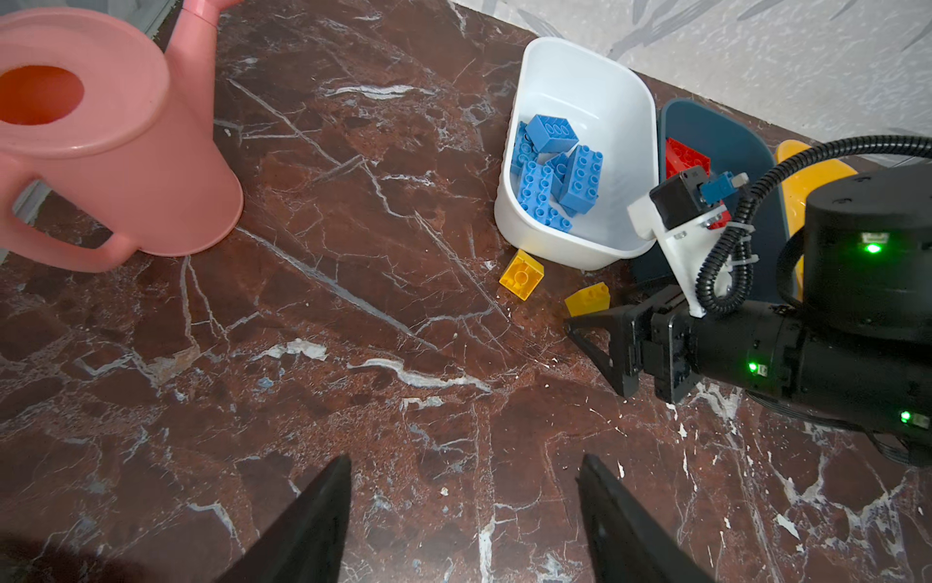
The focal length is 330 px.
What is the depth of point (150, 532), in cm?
21.3
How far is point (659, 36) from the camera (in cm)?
47.9
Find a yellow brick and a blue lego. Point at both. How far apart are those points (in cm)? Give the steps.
Yellow brick: at (522, 276), depth ≈ 32.2 cm
Blue lego: at (551, 134), depth ≈ 35.8 cm
Offset in the image plane ≈ 15.2 cm
Depth offset = 35.8 - 32.2 = 3.6 cm
Total distance = √(offset in the image plane² + depth offset²) = √(15.2² + 3.6²) = 15.6 cm
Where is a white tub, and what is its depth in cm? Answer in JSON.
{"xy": [577, 86], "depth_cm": 40.5}
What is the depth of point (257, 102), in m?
0.330
